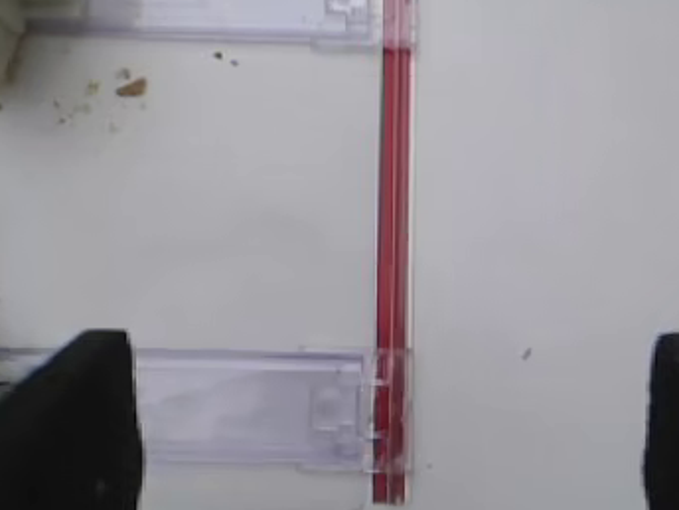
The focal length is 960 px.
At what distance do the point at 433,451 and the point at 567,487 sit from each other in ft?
0.14

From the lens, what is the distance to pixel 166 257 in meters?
0.33

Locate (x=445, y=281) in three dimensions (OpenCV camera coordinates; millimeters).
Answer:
(35, 9, 322)

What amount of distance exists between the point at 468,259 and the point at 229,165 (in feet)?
0.28

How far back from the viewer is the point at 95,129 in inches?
12.99

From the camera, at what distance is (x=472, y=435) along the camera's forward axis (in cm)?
31.8

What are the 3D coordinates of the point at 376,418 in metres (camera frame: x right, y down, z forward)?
(0.012, 0.052, 0.319)

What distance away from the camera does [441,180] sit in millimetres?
325

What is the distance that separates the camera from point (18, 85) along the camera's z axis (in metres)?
0.33

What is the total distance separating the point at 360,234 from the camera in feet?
1.06

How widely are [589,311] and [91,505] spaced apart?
9.38 inches

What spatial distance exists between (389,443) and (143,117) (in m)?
0.14

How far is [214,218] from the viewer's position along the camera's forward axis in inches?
12.85

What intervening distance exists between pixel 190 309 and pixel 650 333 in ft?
0.50

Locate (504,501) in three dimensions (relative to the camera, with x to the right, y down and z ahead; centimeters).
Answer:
(5.3, 7.7, 31.6)

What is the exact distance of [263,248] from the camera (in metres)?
0.33

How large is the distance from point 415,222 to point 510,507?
9.5 centimetres

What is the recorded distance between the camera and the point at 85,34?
1.091 ft
